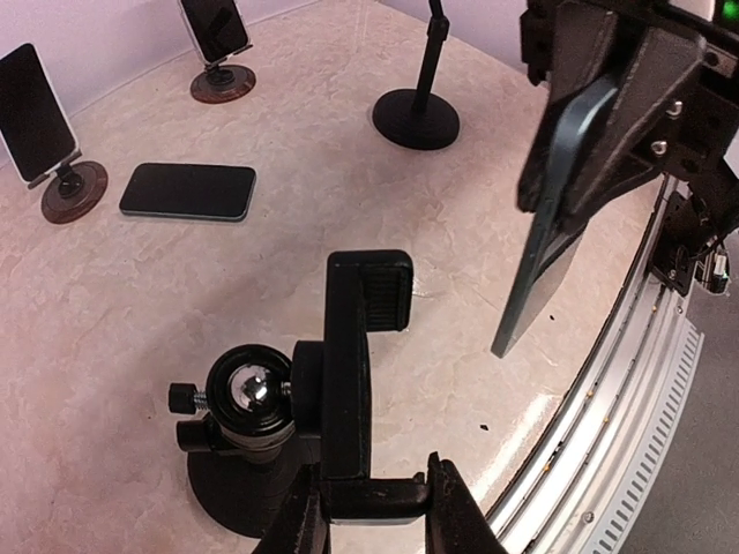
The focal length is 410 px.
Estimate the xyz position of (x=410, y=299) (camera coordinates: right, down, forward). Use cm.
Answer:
(1.2, 0.6, 12.3)

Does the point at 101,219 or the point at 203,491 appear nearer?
the point at 203,491

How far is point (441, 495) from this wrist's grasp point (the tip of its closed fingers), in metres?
0.029

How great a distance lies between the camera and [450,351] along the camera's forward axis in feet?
1.139

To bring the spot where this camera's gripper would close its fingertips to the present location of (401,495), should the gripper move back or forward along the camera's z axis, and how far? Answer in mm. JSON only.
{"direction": "back", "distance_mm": 19}

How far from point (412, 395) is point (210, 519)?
191 millimetres

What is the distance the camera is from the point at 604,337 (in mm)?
371

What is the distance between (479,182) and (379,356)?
0.797ft

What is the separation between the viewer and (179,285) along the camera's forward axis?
0.350 metres

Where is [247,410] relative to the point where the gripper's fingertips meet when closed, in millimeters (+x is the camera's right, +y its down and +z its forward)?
(-33, -16, 5)

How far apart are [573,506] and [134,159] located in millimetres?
586

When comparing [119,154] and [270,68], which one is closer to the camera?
[119,154]

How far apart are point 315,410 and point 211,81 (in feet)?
1.780

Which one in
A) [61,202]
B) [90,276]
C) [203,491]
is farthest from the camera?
[61,202]

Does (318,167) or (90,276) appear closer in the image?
(90,276)

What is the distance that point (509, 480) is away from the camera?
294 millimetres

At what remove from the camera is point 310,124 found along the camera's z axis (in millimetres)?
475

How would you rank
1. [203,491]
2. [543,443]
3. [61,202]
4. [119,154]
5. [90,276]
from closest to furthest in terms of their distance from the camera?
[203,491], [543,443], [90,276], [61,202], [119,154]

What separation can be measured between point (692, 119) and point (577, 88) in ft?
0.207

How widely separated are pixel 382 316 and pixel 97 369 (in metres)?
0.309

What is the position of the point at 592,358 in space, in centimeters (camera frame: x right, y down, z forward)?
(21.9, 7.9, 35.7)

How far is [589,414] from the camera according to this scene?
32.6 centimetres

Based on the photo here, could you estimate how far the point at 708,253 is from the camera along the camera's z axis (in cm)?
40.9

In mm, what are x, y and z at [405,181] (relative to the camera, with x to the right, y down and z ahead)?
(39, -106, 441)

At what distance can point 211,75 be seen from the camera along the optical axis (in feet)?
1.621

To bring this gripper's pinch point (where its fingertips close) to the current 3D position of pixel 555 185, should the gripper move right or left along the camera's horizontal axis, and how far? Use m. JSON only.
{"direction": "right", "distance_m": 0.053}

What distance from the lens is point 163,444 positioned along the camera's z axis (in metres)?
0.278
